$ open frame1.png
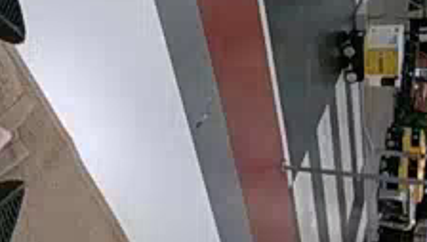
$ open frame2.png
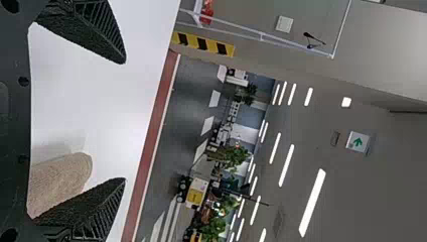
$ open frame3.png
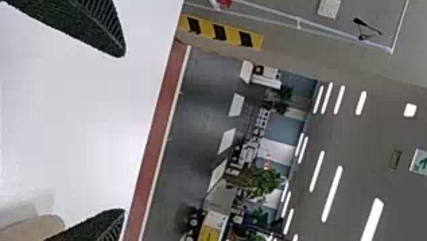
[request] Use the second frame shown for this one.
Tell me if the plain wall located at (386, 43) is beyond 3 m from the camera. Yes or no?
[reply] no
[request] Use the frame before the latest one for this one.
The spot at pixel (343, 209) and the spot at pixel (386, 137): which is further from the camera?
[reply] spot at pixel (343, 209)
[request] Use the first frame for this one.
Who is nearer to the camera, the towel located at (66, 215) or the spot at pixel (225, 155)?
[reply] towel located at (66, 215)
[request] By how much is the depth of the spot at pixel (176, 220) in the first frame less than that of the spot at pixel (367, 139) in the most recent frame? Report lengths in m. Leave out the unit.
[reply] 4.290
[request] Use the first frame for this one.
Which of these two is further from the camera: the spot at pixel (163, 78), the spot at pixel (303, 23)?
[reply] spot at pixel (303, 23)
